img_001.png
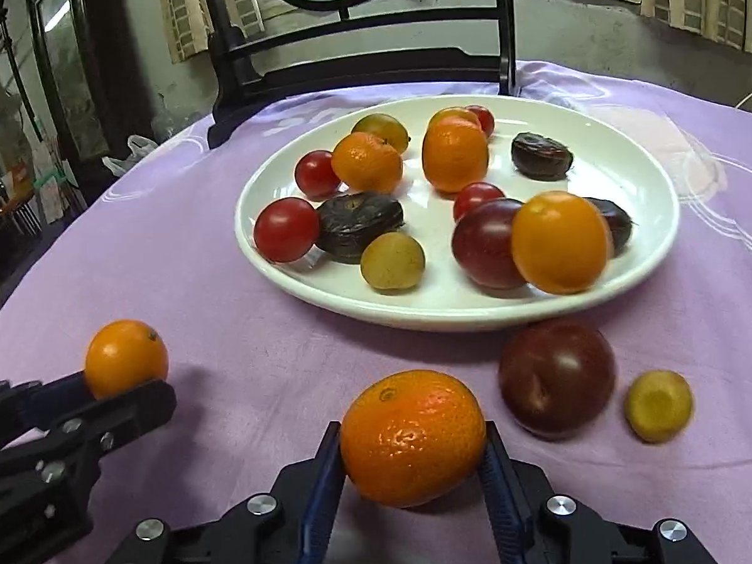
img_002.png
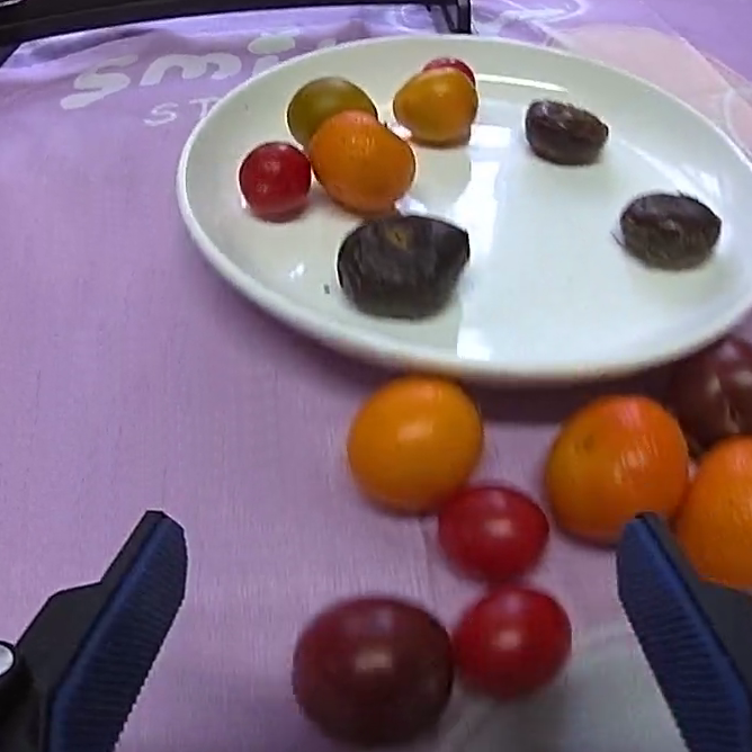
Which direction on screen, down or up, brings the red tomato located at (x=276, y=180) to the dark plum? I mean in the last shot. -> down
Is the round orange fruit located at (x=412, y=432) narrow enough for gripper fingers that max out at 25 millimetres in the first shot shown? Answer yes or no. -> no
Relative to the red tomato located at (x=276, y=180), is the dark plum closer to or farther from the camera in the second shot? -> closer
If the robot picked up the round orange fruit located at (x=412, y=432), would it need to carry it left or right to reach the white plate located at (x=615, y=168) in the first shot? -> right
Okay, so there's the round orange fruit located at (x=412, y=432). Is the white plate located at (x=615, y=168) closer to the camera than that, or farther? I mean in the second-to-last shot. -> farther
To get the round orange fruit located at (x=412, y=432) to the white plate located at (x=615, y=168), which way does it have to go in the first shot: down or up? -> up
